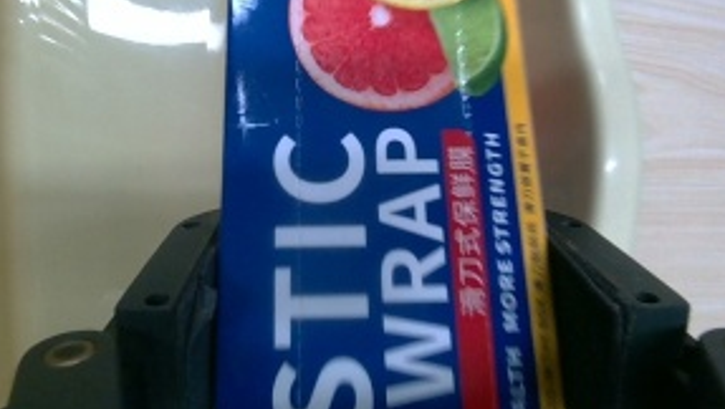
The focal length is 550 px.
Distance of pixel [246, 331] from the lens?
Around 7.8 cm.

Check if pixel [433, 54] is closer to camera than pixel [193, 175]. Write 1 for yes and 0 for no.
1

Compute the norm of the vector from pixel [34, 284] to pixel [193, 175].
Around 7.9 cm.

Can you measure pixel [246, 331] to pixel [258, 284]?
Around 0.7 cm.

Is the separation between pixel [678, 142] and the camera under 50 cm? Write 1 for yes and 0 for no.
1

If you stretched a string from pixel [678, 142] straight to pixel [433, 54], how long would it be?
Around 25.3 cm.

